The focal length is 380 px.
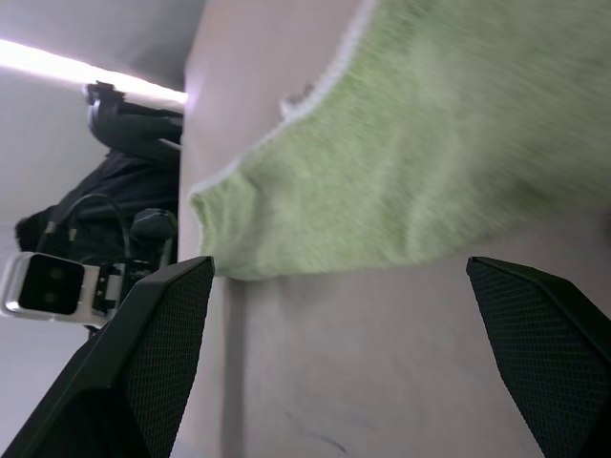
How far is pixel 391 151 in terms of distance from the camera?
175mm

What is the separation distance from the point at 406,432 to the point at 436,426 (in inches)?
0.74

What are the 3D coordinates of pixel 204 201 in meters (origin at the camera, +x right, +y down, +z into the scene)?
(-0.101, -0.032, 0.396)

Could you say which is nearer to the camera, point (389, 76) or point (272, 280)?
point (389, 76)

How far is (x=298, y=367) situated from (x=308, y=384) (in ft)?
0.050

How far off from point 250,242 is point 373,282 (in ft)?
0.506

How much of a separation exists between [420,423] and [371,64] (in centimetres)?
16.8

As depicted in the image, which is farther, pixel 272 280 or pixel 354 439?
pixel 272 280

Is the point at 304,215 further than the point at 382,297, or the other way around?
the point at 304,215

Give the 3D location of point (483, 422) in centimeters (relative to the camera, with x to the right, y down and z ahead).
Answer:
(6.2, 6.4, 12.7)

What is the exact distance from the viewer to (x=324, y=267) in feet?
0.726

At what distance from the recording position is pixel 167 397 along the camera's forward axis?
0.227ft

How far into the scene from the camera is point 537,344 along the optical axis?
0.241ft

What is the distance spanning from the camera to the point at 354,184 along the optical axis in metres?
0.200

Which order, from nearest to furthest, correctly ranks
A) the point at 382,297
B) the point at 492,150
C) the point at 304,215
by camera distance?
the point at 492,150 < the point at 382,297 < the point at 304,215

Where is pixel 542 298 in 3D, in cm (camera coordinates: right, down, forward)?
(4.6, 1.3, 7.1)

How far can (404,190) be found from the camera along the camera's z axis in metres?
0.166

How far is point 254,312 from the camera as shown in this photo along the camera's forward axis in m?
0.320

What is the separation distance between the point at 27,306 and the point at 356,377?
0.234m

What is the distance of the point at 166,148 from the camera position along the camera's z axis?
90.2cm

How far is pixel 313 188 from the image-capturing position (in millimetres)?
238

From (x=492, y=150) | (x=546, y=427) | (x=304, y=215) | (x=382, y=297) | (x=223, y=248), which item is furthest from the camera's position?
(x=223, y=248)

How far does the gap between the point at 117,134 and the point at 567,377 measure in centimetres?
96.1
